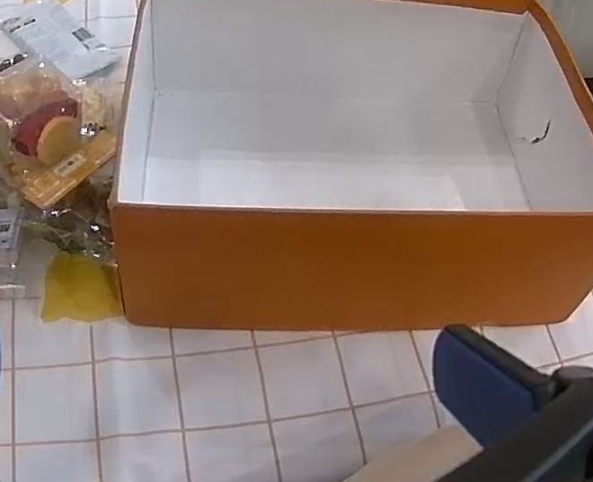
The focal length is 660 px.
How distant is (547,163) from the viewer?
474mm

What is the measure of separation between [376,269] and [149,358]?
0.144 metres

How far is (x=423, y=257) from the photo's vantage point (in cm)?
36.6

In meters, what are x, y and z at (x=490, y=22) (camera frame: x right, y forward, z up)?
(0.154, 0.493, 0.166)

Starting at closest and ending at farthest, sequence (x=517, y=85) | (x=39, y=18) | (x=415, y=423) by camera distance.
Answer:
(x=415, y=423), (x=517, y=85), (x=39, y=18)

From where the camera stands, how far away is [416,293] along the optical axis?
39.4cm

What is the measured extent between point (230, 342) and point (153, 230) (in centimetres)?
10.5

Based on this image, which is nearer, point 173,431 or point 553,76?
point 173,431

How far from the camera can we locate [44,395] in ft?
1.222

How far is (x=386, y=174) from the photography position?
508mm

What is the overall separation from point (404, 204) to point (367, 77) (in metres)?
0.113

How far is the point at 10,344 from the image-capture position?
0.388 m

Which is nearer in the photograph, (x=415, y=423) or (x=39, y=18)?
(x=415, y=423)

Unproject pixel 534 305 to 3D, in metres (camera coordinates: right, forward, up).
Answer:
(0.155, 0.420, -0.044)

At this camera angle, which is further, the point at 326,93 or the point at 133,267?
the point at 326,93

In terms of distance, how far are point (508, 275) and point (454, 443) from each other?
10.5cm

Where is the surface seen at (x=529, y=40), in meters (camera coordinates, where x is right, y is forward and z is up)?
(0.185, 0.490, 0.151)

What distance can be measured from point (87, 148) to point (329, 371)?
0.206 meters

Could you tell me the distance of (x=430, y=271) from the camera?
14.83 inches

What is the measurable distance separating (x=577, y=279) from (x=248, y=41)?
11.52 inches

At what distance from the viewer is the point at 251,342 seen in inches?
16.03

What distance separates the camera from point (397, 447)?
366 mm

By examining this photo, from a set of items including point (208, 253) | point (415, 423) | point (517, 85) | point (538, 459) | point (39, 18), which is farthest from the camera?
point (39, 18)
